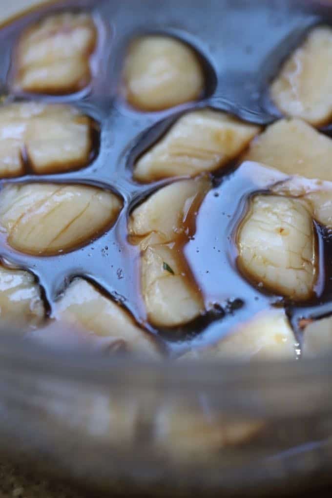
As far as I can tell, the pale scallop at pixel <167, 251> is 12.1 in from the camera.
